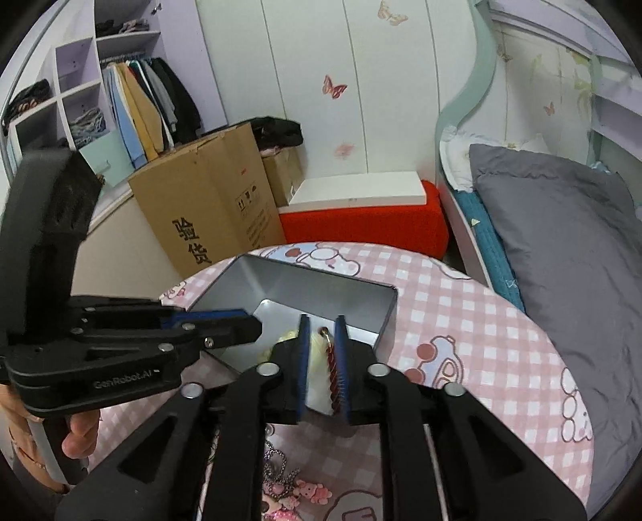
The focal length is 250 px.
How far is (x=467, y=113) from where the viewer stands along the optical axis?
34.99 inches

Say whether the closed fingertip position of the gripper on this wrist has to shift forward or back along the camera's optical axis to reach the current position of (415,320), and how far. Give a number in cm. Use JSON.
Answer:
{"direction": "forward", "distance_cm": 7.5}

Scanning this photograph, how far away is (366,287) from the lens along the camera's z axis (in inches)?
6.57

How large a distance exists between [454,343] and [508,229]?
630mm

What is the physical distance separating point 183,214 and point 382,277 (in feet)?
2.518

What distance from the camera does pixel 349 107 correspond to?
3.427 feet

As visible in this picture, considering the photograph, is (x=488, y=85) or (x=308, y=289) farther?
(x=488, y=85)

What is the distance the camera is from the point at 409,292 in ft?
0.749

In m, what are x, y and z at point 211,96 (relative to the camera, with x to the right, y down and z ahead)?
(-0.580, -0.880, 1.022)

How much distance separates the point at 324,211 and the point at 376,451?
3.357 ft

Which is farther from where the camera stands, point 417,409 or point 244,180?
point 244,180

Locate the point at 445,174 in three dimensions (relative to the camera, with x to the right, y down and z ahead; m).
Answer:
(0.584, -0.401, 1.002)

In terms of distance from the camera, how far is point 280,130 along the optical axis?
3.178 ft

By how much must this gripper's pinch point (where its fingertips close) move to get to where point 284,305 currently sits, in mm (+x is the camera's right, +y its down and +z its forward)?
(-36, 8, 115)

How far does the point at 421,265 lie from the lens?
0.251 m

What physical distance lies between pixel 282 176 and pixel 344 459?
1073mm

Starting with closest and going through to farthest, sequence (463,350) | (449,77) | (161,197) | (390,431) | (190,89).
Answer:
(390,431) < (463,350) < (161,197) < (449,77) < (190,89)

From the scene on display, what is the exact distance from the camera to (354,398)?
0.070 m

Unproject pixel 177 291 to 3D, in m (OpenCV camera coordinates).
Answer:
(-0.195, 0.042, 0.299)

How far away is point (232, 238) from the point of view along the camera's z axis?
31.42 inches

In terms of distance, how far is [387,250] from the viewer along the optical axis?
278 millimetres

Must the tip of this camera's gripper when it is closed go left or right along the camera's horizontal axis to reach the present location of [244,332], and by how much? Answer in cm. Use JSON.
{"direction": "left", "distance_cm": 4.6}

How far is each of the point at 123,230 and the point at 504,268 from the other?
4.240 feet

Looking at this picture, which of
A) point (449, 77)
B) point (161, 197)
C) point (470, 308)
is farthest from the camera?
point (449, 77)

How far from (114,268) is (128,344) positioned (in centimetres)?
93.6

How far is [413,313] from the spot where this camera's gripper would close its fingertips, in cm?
11.7
